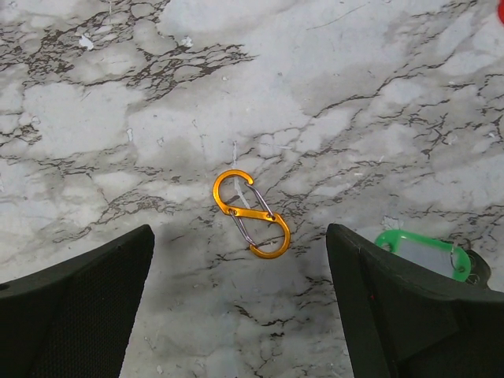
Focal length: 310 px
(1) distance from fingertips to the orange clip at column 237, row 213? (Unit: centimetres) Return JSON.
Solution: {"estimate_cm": 1.2}
